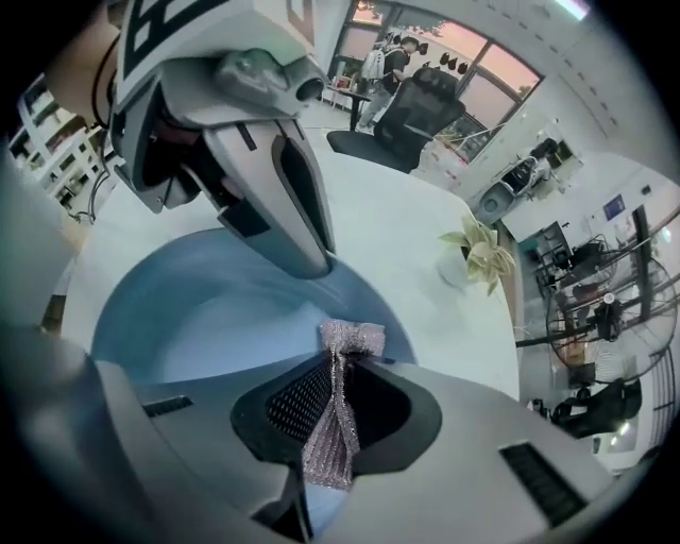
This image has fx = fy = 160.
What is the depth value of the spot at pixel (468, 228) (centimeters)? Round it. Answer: 15 centimeters.
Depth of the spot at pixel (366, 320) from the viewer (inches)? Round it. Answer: 5 inches.
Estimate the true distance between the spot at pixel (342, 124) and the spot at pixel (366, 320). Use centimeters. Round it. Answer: 307 centimeters.
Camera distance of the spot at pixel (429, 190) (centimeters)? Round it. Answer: 27 centimeters.
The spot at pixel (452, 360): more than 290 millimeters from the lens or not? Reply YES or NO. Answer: NO.
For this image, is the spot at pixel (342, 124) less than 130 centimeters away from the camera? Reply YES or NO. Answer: NO.
